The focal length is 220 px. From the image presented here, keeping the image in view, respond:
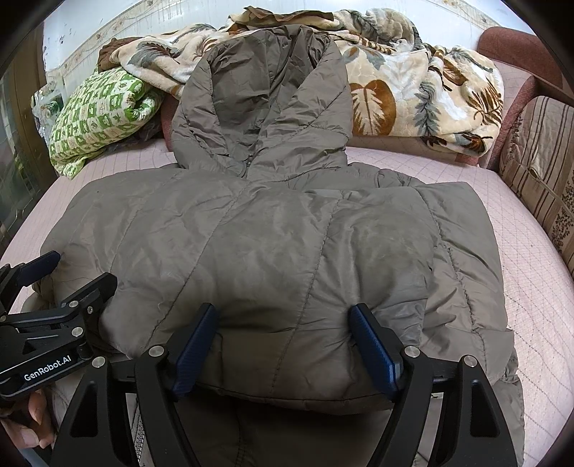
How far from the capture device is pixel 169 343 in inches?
2.96

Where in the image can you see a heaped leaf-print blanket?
(412, 86)

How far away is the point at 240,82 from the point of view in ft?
0.892

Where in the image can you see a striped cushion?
(538, 151)

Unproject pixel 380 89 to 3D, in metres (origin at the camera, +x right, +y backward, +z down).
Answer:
(0.174, -0.293, -0.285)

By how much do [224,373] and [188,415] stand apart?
0.119ft

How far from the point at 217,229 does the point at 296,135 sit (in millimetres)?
166

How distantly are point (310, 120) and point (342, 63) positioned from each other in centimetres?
12.3

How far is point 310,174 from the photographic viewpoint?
9.01 inches

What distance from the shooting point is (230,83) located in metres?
0.267

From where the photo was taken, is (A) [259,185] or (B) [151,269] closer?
(B) [151,269]

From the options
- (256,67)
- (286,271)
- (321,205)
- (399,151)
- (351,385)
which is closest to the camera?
(351,385)

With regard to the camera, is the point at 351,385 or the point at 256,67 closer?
the point at 351,385

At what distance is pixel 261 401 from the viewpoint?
88 millimetres

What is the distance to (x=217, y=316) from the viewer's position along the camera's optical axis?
11.0 centimetres

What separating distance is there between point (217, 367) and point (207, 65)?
36.4 centimetres

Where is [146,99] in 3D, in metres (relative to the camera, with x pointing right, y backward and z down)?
(-0.305, -0.334, -0.329)

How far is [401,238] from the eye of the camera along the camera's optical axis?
0.413 feet

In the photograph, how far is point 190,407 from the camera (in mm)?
89
